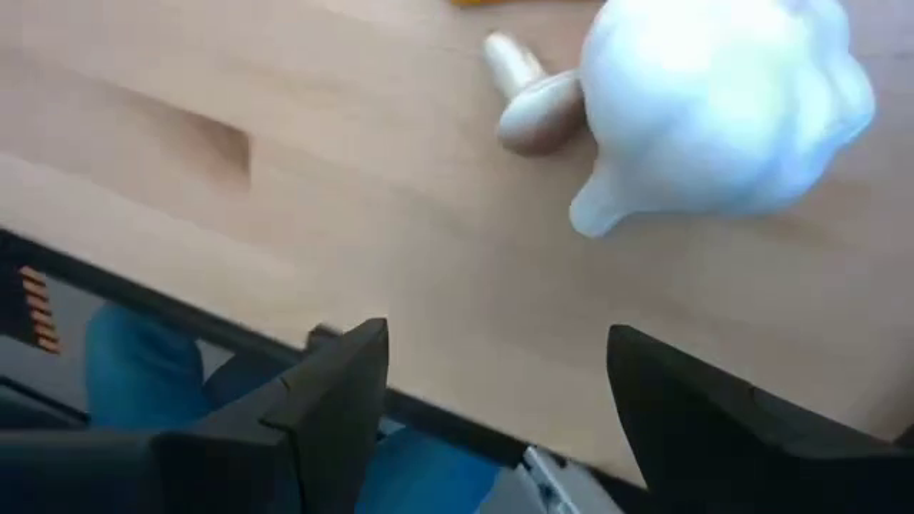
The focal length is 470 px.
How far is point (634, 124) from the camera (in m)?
0.09
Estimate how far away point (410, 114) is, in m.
0.15
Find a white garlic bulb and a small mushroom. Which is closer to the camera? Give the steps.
White garlic bulb: pixel (729, 99), depth ≈ 8.4 cm
Small mushroom: pixel (529, 99), depth ≈ 11.9 cm
Comparison: 8.4 < 11.9
Closer to the camera: white garlic bulb
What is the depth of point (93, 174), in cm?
19.5
